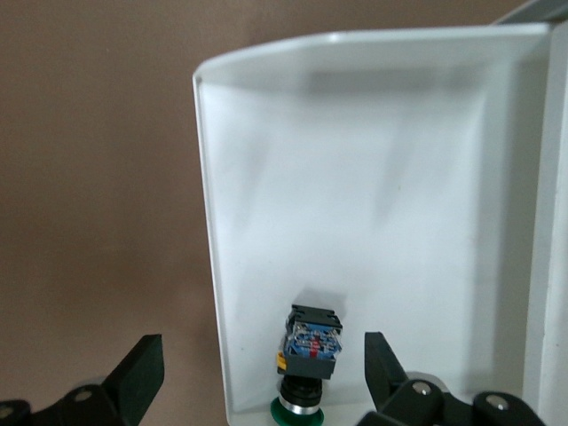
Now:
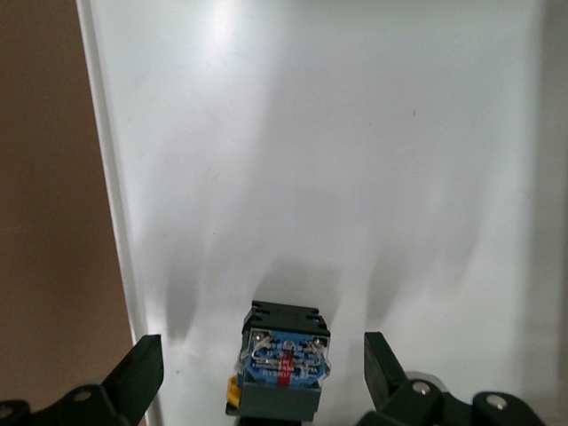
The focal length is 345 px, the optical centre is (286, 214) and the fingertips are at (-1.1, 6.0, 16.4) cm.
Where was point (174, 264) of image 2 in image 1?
[243, 280]
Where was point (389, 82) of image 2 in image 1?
[383, 169]
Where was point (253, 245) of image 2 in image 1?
[294, 270]
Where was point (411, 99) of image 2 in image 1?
[397, 179]
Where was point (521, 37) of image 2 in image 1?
[469, 142]
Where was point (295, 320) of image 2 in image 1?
[320, 318]
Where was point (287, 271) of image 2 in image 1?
[315, 287]
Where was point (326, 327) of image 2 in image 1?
[339, 322]
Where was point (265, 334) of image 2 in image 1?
[303, 325]
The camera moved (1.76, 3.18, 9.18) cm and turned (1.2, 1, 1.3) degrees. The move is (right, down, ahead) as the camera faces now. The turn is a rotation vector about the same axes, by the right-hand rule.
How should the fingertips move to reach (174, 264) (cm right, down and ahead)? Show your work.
Same point in image 1: (243, 280)
Lens distortion: small
With the camera's turn undone = (243, 280) rotated by (-1.2, -1, -1.3) degrees = (238, 289)
Shift in x = 238 − 174 = 64 px
Pixels from centre = 238 − 286 = -48 px
Depth = (focal length × move right − pixels from centre × move ahead) ÷ shift = (345 × 1.76 − (-48) × 9.18) ÷ 64 = (607.2 − (-440.64)) ÷ 64 = 1047.84 ÷ 64 = 16.4 cm
Right of the camera = (x − centre x) × depth ÷ focal length = (174 − 286) × 16.4 ÷ 345 = -5.3 cm
Down from the camera = (y − centre y) × depth ÷ focal length = (264 − 214) × 16.4 ÷ 345 = 2.4 cm
From the fingertips = (right, down, depth) − fingertips = (-5.3, 2.4, 16.4) − (-1.1, 6.0, 16.4) = (-4.2, -3.6, 0.0) cm
Between the fingers? no
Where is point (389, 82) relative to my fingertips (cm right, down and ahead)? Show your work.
Same point in image 1: (383, 169)
Lens distortion: small
With the camera's turn undone = (383, 169) rotated by (-1.2, -1, -1.3) degrees = (375, 174)
Shift in y = 174 − 82 = 92 px
Pixels from centre = 174 − 214 = -40 px
Depth = (focal length × move down − pixels from centre × move ahead) ÷ shift = (345 × 3.18 − (-40) × 9.18) ÷ 92 = (1097.1 − (-367.2)) ÷ 92 = 1464.3 ÷ 92 = 15.9 cm
Right of the camera = (x − centre x) × depth ÷ focal length = (389 − 286) × 15.9 ÷ 345 = 4.7 cm
Down from the camera = (y − centre y) × depth ÷ focal length = (82 − 214) × 15.9 ÷ 345 = -6.1 cm
From the fingertips = (right, down, depth) − fingertips = (4.7, -6.1, 15.9) − (-1.1, 6.0, 16.4) = (5.8, -12.1, -0.5) cm
Between the fingers? no
